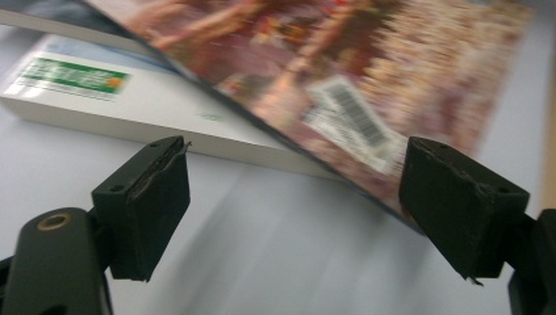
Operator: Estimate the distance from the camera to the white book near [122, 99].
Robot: Depth: 0.130 m.
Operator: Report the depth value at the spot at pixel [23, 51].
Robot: It's roughly 0.163 m from the lens.
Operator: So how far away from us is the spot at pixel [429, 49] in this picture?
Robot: Estimated at 0.147 m.
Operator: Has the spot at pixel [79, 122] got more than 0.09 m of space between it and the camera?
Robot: yes
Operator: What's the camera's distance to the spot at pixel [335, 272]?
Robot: It's 0.115 m away.
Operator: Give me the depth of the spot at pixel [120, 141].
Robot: Depth: 0.138 m.
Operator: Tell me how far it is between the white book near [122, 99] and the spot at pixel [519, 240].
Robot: They're about 0.148 m apart.
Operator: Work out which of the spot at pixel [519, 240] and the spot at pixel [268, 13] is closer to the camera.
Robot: Pretty sure it's the spot at pixel [519, 240].
